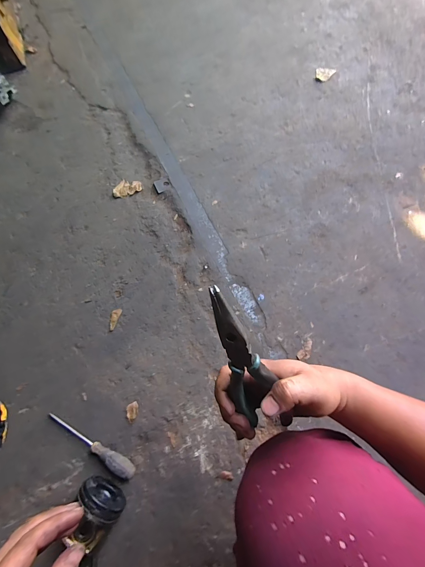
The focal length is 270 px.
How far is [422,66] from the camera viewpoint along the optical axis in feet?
3.682

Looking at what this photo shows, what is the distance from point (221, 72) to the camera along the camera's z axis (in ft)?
3.611

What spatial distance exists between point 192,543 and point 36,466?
0.379 metres

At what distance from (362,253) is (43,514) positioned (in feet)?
2.769

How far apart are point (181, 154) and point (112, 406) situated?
31.12 inches

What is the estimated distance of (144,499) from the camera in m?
0.574

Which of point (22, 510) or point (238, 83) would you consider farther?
point (238, 83)

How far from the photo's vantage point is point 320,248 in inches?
30.45

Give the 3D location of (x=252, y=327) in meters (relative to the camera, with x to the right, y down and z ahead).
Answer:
(0.102, 0.112, 0.682)

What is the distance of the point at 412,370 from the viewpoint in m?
0.641

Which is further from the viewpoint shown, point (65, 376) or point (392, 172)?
point (392, 172)

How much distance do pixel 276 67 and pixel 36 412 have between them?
57.88 inches

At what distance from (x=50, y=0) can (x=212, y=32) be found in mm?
834

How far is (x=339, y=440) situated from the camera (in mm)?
310

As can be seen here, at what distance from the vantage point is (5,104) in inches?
39.99

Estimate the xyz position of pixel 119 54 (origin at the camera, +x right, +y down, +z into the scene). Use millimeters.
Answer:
(-385, -947, 1113)

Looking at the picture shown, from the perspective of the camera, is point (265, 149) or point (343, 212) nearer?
point (343, 212)

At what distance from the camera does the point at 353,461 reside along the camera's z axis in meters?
0.270

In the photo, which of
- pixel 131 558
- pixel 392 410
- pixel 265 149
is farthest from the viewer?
pixel 265 149

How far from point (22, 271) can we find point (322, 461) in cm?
87.1

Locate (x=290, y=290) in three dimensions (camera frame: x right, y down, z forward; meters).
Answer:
(0.213, 0.018, 0.723)

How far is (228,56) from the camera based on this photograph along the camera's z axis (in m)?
1.150

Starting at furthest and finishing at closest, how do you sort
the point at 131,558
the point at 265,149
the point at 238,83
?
the point at 238,83 → the point at 265,149 → the point at 131,558
